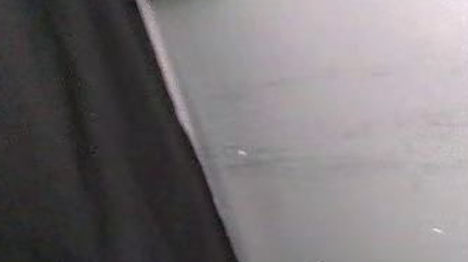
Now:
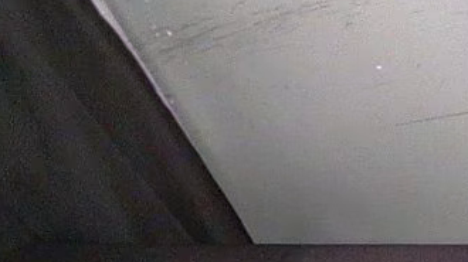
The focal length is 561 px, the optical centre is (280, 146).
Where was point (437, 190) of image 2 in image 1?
out of view
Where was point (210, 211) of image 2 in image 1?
out of view
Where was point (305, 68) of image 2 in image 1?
[365, 214]
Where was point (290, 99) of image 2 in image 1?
[342, 237]
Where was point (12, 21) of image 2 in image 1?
[101, 114]
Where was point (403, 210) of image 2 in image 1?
out of view
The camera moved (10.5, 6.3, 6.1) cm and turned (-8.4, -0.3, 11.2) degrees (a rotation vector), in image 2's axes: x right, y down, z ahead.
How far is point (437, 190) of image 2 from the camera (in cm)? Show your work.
Same point in image 1: out of view, so can't triangulate
Depth by eye ≈ 82.2 cm
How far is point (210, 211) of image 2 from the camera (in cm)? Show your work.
Same point in image 1: out of view, so can't triangulate
Depth by eye ≈ 103.8 cm
